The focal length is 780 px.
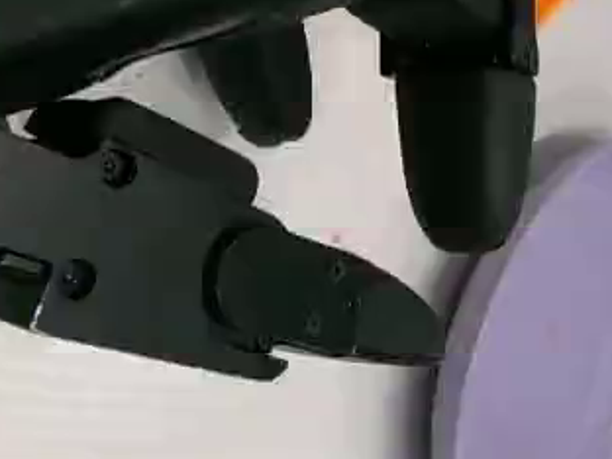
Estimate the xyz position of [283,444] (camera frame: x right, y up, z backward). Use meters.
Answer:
(-0.006, -0.063, -0.235)

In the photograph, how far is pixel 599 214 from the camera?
12.45 inches

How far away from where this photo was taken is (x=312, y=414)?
24.0 cm

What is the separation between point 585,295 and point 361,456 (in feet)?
0.424

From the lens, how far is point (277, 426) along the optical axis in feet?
0.761

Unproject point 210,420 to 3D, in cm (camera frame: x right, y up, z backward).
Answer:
(-2.4, -5.1, -21.6)

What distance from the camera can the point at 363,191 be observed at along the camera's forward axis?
231mm

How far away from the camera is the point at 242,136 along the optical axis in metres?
0.185

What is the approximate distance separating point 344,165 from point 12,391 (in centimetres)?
10.1

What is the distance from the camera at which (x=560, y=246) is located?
11.88 inches

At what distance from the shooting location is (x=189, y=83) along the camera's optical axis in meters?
0.188

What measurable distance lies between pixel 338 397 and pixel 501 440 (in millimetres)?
95

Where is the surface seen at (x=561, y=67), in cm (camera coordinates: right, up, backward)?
(9.8, 6.2, -28.4)

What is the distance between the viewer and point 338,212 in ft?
0.744

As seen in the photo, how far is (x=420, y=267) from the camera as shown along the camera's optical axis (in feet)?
0.839
